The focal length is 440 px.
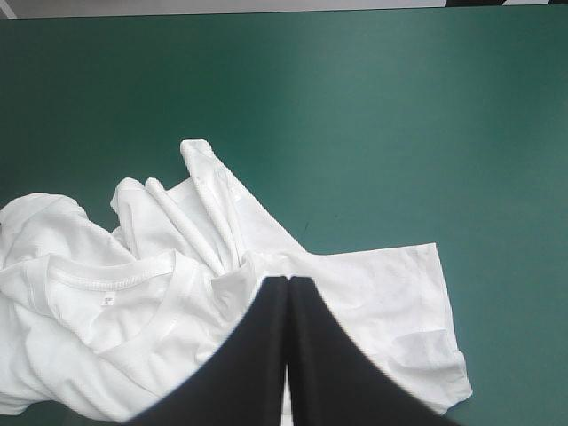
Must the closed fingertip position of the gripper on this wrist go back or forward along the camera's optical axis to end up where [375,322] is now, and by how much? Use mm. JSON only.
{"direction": "forward", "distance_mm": 313}

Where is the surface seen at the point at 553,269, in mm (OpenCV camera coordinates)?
(274, 78, 449)

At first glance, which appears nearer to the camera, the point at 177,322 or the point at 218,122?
the point at 177,322

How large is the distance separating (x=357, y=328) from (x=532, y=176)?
0.907ft

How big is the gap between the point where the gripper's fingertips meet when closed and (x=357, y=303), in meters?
0.343

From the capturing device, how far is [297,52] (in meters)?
0.676

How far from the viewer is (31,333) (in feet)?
1.458

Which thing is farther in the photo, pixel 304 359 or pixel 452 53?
pixel 452 53

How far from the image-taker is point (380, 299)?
44.8 centimetres

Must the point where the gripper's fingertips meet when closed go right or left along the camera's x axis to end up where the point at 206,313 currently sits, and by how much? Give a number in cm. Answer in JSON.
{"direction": "left", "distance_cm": 7.9}

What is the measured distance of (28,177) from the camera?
0.596m

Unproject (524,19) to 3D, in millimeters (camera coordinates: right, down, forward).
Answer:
(358, -257, 657)

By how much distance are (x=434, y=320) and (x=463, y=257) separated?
3.08 inches

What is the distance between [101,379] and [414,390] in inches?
11.60

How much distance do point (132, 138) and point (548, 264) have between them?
0.530m

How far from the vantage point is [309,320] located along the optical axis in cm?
9.3

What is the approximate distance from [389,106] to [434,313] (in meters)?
0.285

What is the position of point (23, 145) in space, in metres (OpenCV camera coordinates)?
(-0.369, -0.066, 0.630)

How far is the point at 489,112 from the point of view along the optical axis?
0.570m

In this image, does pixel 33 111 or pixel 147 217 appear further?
pixel 33 111

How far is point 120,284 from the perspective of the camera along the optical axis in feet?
1.578

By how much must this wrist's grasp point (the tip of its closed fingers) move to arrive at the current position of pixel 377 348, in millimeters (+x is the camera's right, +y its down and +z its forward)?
(89, 117, 300)

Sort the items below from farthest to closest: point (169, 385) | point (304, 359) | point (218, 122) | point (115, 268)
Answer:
point (218, 122)
point (115, 268)
point (169, 385)
point (304, 359)

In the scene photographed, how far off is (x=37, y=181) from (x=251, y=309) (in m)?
0.588

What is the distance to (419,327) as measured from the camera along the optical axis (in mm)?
431

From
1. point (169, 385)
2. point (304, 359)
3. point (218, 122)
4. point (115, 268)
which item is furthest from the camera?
point (218, 122)

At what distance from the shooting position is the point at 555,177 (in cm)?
50.8
